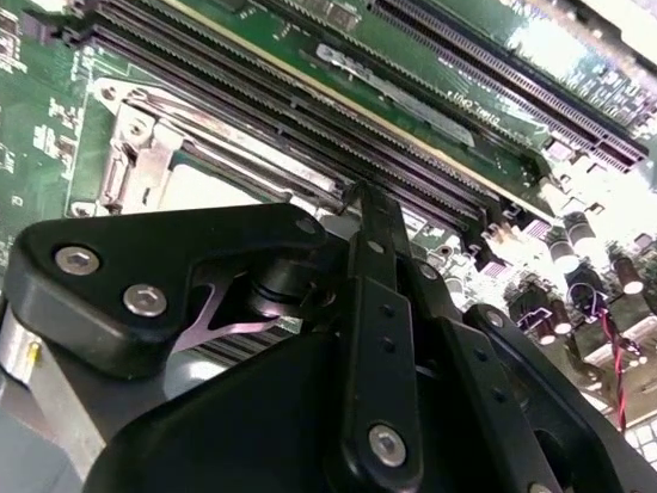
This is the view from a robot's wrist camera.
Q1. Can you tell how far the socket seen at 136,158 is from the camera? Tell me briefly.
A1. Along the camera's viewing axis, the socket seen at 136,158 is 16.4 cm out.

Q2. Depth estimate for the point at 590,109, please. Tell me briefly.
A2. Measured from the camera, the point at 590,109 is 13.0 cm away.

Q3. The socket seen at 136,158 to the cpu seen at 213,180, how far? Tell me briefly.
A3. Between the socket seen at 136,158 and the cpu seen at 213,180, the distance is 2.9 cm.

